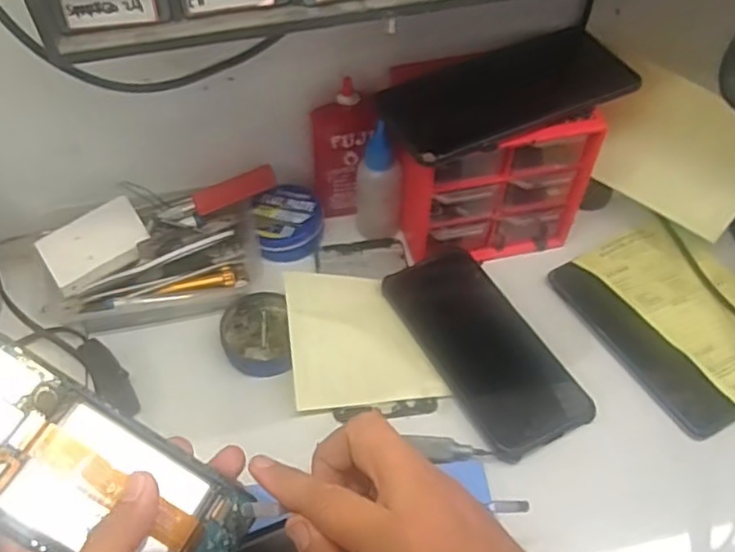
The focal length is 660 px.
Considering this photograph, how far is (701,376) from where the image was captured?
0.444m

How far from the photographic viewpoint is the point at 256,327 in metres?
0.478

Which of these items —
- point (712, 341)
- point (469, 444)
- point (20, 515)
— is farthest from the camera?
point (712, 341)

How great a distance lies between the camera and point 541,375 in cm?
45.4

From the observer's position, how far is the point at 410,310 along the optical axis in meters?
0.477

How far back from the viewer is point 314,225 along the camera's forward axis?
0.530m

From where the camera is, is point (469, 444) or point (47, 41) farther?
point (469, 444)

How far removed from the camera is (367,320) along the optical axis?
0.478 m

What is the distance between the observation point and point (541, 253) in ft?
1.736

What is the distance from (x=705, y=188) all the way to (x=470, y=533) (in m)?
0.357

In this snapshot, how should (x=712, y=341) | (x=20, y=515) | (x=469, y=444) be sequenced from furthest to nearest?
(x=712, y=341) → (x=469, y=444) → (x=20, y=515)

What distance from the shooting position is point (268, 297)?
1.615ft

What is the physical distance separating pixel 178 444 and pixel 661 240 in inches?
16.19

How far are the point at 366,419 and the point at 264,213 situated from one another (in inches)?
10.79

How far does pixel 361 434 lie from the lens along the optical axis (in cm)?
29.7

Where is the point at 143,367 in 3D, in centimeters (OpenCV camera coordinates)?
(-16.4, 6.8, 46.6)

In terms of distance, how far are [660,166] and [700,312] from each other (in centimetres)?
11.6

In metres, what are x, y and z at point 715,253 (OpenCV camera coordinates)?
(0.276, -0.015, 0.542)

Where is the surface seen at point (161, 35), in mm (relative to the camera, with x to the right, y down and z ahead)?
(-97, -110, 312)

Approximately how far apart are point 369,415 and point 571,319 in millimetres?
248

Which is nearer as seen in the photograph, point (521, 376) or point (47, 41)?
point (47, 41)

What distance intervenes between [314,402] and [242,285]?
11.6cm
